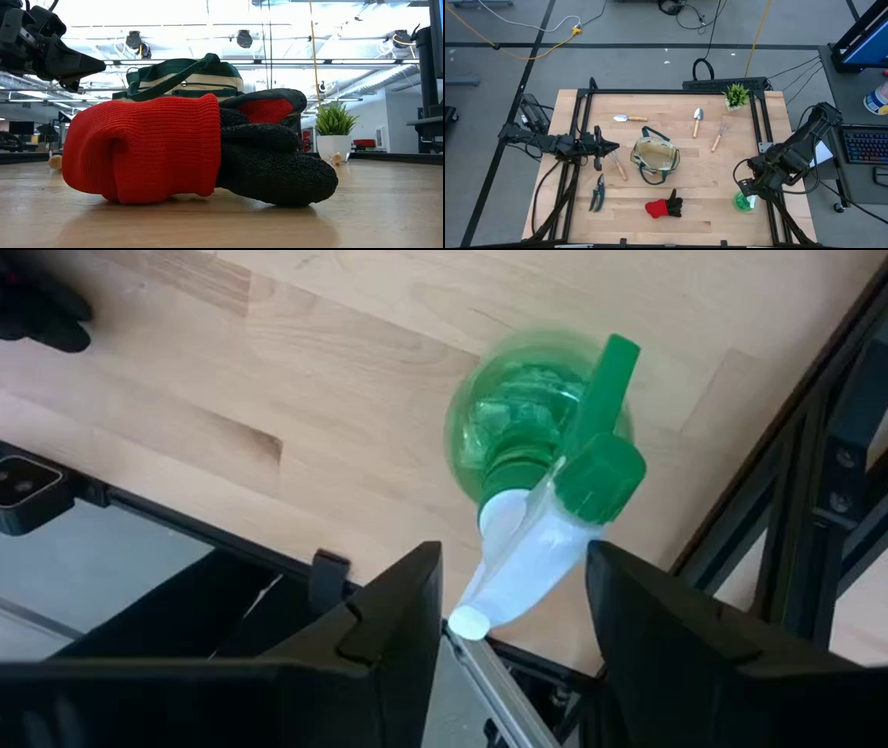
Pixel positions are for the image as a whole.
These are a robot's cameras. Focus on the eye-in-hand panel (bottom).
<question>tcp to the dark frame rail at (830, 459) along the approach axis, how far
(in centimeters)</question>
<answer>9.6 centimeters</answer>
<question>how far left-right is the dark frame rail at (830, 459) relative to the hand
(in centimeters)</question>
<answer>right by 14.0 centimeters</answer>
